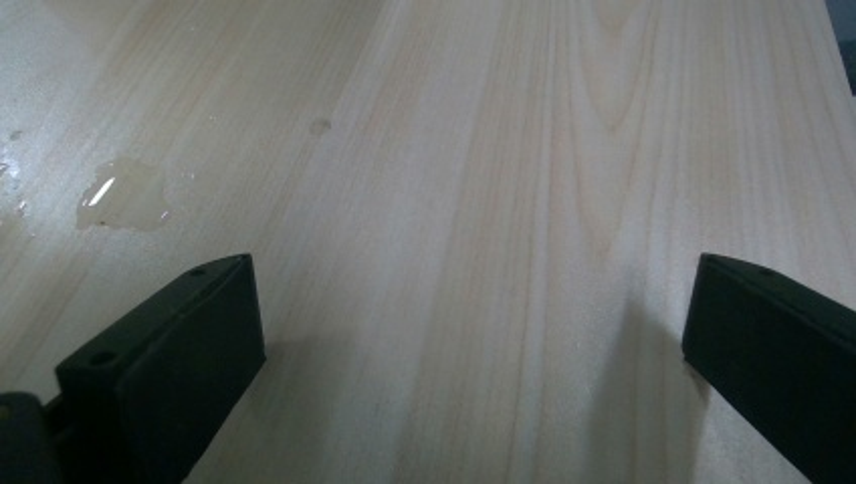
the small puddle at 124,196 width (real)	0.021 m
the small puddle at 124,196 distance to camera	0.113 m
